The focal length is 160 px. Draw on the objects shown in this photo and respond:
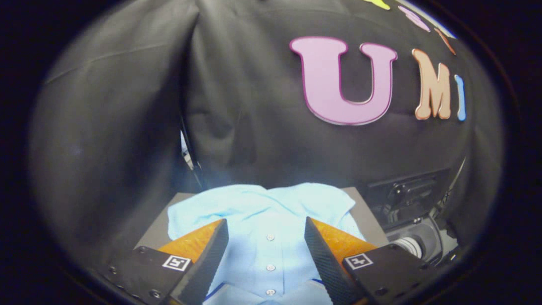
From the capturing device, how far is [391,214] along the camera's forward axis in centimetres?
41.5

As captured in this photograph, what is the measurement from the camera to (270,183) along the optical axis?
0.641 metres

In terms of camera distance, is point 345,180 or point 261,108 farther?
point 345,180

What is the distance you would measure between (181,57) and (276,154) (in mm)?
531

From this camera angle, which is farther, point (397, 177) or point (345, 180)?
point (345, 180)

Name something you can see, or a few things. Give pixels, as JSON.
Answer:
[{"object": "small dark washing machine", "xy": [412, 215]}, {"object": "light blue buttoned shirt", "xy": [266, 210]}]

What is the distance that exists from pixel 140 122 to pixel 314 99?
530 millimetres

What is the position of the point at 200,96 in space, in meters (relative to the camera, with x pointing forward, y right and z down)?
(0.491, -0.239, -0.223)

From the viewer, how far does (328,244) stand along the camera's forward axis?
0.298 ft

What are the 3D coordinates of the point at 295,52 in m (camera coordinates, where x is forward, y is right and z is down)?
(0.416, 0.076, -0.364)

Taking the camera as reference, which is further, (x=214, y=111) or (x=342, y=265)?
(x=214, y=111)

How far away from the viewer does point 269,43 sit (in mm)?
412

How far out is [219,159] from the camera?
592mm

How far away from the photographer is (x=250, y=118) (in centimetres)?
52.9

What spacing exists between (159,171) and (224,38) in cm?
53.7

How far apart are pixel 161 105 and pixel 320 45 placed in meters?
0.545

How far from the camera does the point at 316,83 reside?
458 mm

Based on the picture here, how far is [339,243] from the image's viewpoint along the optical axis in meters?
0.091
